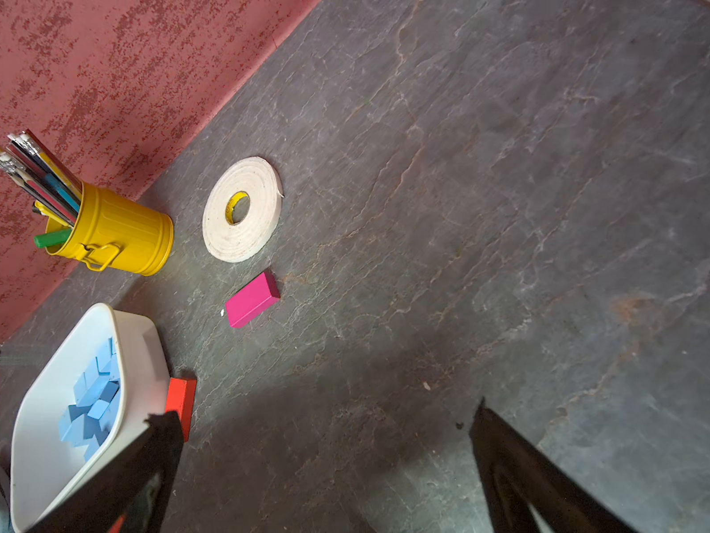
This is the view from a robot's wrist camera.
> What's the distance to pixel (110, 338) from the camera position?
14.3 inches from the camera.
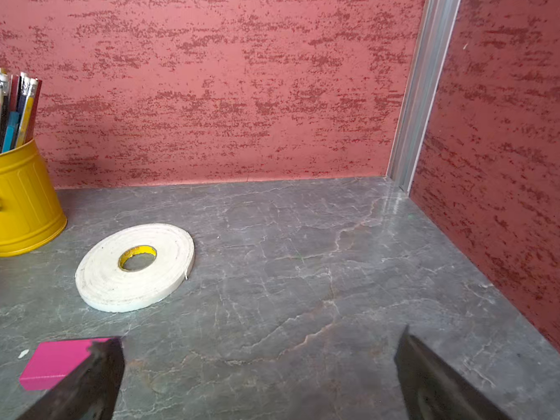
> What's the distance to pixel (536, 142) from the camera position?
12.2 inches from the camera.
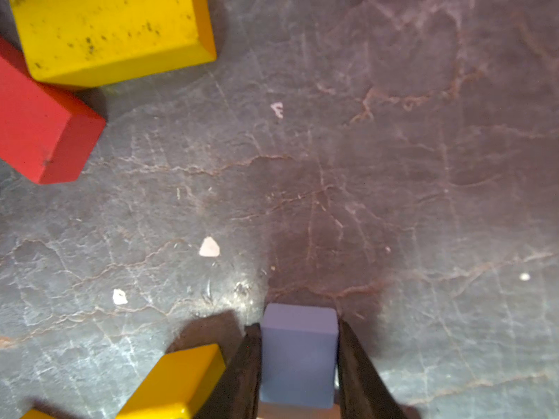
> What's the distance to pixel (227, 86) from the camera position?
3.5 inches from the camera.
